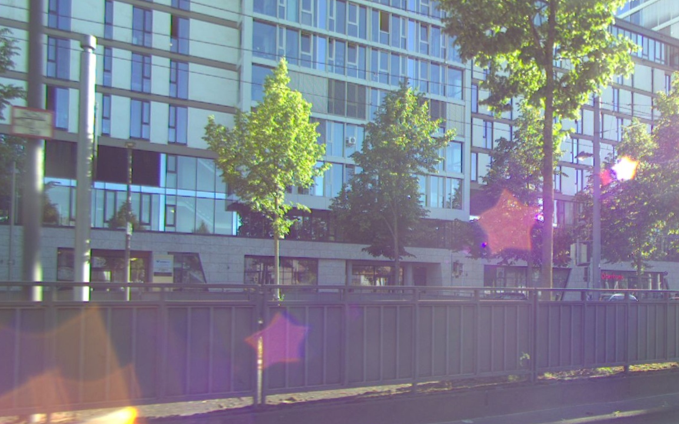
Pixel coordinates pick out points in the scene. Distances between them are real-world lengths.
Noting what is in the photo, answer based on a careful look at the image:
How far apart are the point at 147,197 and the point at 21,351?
37542mm

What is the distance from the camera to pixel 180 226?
40794 millimetres

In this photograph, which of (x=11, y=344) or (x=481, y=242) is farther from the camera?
(x=481, y=242)

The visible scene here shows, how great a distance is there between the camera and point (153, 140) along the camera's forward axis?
1598 inches

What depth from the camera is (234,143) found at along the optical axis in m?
17.1

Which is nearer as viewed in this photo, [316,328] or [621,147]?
[316,328]

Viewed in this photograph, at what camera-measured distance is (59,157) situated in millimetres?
38610

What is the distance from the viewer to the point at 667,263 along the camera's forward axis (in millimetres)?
58884

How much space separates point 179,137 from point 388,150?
1779cm

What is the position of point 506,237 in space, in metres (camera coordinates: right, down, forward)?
(11.43, 1.65, 38.45)

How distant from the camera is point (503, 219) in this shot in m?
35.4

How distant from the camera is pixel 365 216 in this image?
35174mm

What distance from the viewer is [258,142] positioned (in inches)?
658

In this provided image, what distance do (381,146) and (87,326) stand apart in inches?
1022

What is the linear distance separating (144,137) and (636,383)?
3830 cm

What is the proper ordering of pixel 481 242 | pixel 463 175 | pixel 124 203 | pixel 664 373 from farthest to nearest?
pixel 463 175, pixel 481 242, pixel 124 203, pixel 664 373

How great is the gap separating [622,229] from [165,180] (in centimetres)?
3105

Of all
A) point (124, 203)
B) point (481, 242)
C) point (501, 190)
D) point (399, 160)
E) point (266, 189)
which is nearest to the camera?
point (124, 203)

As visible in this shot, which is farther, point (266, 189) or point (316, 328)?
point (266, 189)

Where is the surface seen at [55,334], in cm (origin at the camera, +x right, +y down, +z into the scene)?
(-192, 82, 423)

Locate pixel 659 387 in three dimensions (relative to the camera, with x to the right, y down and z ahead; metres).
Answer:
(3.79, 1.99, 6.29)

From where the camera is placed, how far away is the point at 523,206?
3631 cm

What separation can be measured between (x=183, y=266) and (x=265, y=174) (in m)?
25.2
